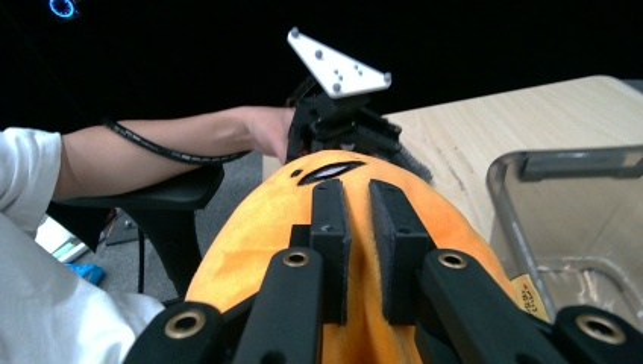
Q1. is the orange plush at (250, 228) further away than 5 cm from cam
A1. Yep

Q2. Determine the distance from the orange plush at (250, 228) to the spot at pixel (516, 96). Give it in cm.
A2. ~59 cm

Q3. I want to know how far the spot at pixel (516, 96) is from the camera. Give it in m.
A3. ~0.55 m

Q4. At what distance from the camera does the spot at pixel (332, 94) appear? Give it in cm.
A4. ~26 cm

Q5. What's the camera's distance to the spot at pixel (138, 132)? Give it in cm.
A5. ~39 cm

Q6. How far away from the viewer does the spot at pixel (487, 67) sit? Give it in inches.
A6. ~43 in

